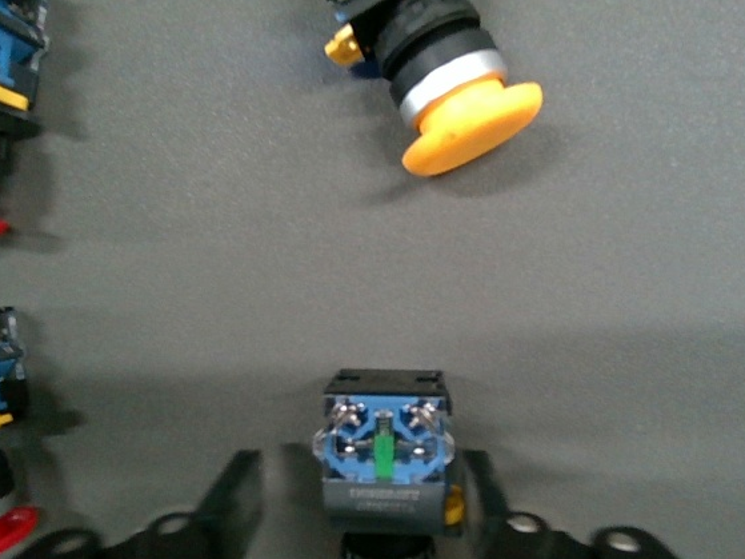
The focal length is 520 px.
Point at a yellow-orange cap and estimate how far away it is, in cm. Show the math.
Pixel: (483, 114)
Opposite edges: (403, 160), (535, 83)
Size in pixels = √((535 - 403)² + (160 - 83)²) = 153 px
Physical size ≈ 3.6 cm
Depth = focal length · physical size / size in pixels = 520 · 3.6 / 153 = 12.2 cm
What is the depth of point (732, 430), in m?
0.15
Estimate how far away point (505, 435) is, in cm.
16.0
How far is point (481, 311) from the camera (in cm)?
15.6
